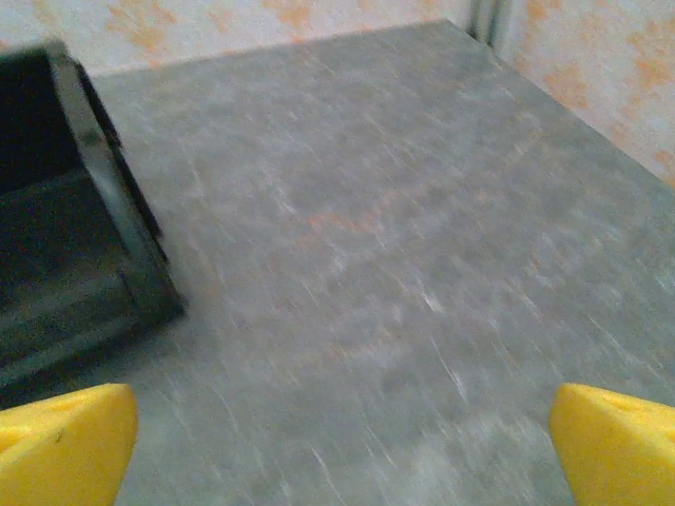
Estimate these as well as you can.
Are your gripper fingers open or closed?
Open, spread apart
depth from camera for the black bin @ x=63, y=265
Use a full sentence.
Judging by eye, the black bin @ x=63, y=265 is 219mm from the camera.
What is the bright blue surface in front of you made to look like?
It's grey, not blue, with a mottled, stone-like look
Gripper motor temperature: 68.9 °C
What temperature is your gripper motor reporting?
My gripper motor is reporting 68.9 °C.
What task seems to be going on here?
Unclear; no object is being held between the fingers
